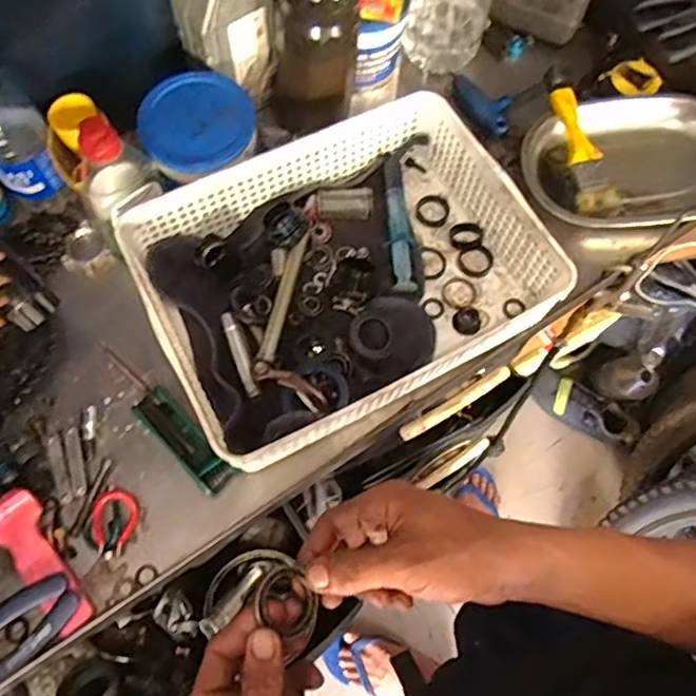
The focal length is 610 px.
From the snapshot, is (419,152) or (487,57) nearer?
(419,152)

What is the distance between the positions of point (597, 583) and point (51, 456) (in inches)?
17.27

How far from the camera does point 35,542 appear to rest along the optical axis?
0.488 m

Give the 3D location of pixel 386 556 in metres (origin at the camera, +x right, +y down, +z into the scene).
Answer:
(0.023, 0.123, 0.360)

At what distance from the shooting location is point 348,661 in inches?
46.95

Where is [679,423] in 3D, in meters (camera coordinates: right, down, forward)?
(0.605, 0.138, 1.112)

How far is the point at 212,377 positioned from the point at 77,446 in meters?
0.129

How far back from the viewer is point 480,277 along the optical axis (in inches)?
23.39

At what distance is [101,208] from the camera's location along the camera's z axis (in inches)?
20.86

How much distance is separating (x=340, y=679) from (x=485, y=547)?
987 mm

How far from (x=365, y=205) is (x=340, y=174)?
0.043 m

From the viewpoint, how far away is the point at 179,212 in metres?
0.549

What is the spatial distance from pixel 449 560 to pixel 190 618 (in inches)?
11.51

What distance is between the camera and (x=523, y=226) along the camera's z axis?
542mm

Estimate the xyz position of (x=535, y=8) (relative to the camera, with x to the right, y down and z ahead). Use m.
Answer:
(0.211, -0.383, 0.689)

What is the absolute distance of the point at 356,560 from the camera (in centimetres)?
36.5

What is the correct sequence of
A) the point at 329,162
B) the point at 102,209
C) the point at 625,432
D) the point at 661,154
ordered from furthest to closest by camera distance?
the point at 625,432, the point at 661,154, the point at 329,162, the point at 102,209

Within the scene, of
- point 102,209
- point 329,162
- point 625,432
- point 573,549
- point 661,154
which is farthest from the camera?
point 625,432

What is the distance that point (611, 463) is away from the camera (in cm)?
136.7

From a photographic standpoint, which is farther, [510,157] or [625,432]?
[625,432]

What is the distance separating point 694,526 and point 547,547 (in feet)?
2.760

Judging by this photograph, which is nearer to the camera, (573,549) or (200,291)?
(573,549)

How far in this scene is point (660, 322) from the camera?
3.814 ft
